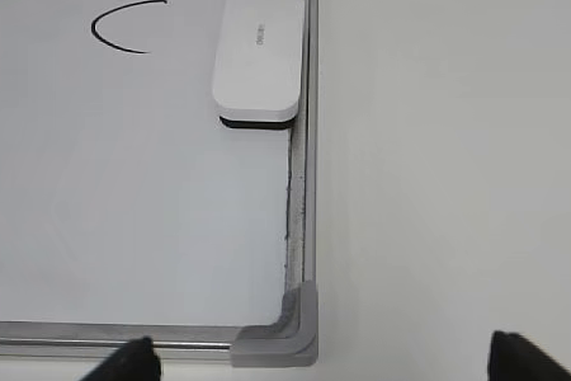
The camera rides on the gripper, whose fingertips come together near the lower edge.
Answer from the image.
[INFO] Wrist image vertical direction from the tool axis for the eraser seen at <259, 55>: up
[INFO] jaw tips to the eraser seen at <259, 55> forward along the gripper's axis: 37cm
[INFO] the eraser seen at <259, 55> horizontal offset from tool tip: 4cm left
